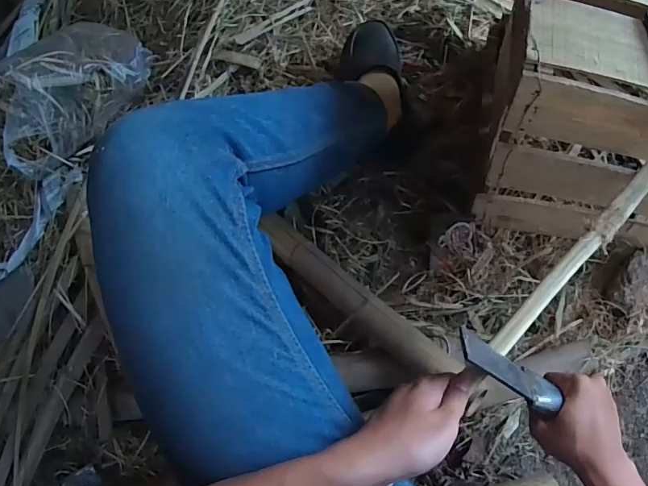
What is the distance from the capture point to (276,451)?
1.164 feet

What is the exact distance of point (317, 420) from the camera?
1.229 feet

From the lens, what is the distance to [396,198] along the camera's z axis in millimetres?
743

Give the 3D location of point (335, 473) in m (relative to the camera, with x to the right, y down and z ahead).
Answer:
(0.001, 0.152, 0.309)

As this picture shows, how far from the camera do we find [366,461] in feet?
1.028

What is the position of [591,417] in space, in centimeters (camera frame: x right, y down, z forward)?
(23.9, 15.8, 38.2)

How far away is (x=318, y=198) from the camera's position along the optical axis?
2.508 ft

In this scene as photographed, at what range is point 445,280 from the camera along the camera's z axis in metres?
0.663

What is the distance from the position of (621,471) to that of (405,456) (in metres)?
0.219

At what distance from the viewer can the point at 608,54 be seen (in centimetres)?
37.5

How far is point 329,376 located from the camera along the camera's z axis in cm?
39.9

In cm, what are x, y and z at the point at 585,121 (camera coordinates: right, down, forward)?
(23.5, -12.5, 41.5)

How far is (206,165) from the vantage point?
36.9 cm
